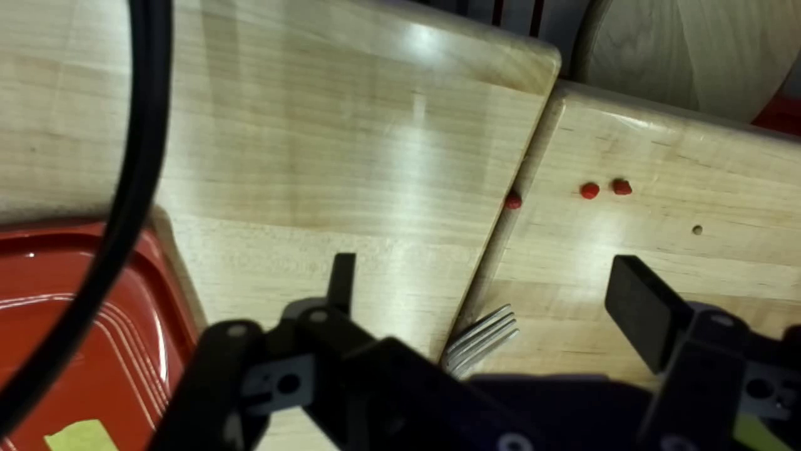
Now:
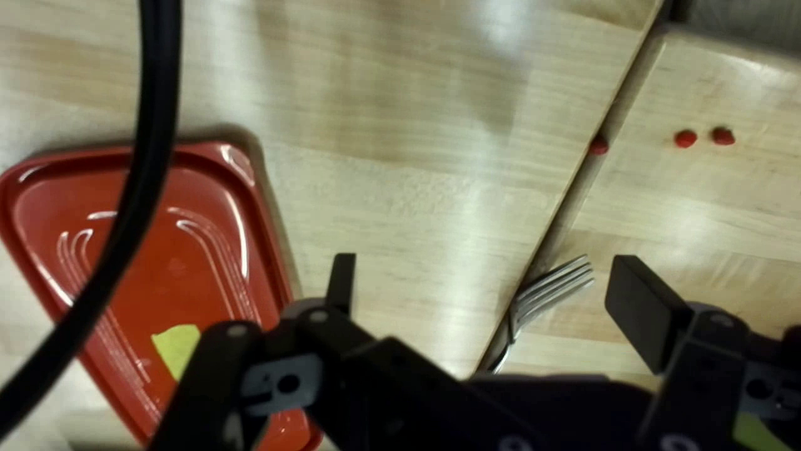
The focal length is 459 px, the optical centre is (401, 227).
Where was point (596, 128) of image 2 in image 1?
[509, 184]
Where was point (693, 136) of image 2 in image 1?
[596, 188]
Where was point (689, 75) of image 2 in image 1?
[587, 134]
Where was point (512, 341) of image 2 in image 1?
hidden
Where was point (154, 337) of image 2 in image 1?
[47, 438]
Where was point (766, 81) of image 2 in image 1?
[653, 137]
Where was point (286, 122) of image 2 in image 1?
[196, 193]
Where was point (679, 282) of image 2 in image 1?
[595, 320]
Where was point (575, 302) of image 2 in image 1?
[503, 349]
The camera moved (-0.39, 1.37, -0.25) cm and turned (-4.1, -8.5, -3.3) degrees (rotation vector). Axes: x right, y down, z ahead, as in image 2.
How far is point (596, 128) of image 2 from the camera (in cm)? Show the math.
Same point in image 1: (509, 184)
Lens distortion: small
Without the rotation = (509, 184) rotated by (4.1, 8.5, 3.3) degrees = (589, 156)
Parallax in y = 156 - 128 = 28 px
Pixels from centre = 156 - 227 = -71 px
Depth = (focal length · move down - pixels from centre · move ahead) / parallax = (459 · 1.37 - (-71) · (-0.25)) / 28 = (628.83 - 17.75) / 28 = 611.08 / 28 = 21.8 cm
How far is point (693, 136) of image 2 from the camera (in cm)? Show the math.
Same point in image 1: (596, 188)
Lens distortion: small
Without the rotation = (596, 188) rotated by (4.1, 8.5, 3.3) degrees = (688, 165)
Parallax in y = 165 - 136 = 29 px
Pixels from centre = 165 - 227 = -62 px
Depth = (focal length · move down - pixels from centre · move ahead) / parallax = (459 · 1.37 - (-62) · (-0.25)) / 29 = (628.83 - 15.5) / 29 = 613.33 / 29 = 21.1 cm
